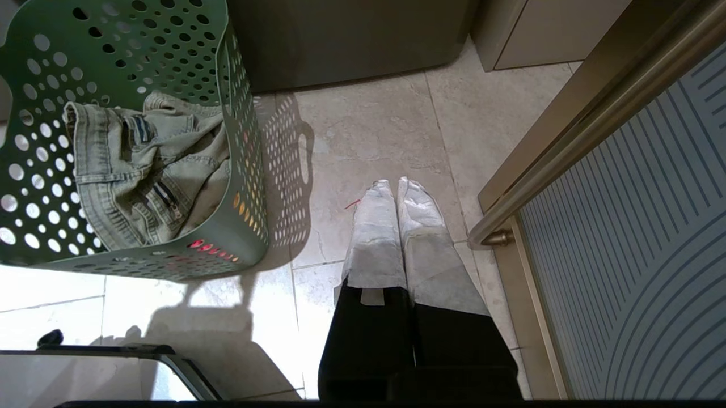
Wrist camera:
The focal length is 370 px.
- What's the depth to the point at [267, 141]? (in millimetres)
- 745 millimetres
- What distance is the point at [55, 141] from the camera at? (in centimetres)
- 49.1 centimetres
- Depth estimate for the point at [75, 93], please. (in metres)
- 0.537 metres
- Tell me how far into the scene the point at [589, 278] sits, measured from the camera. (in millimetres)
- 430 millimetres
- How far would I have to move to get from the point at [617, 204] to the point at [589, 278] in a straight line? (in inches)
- 4.2 inches
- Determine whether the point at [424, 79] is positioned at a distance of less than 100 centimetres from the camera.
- yes
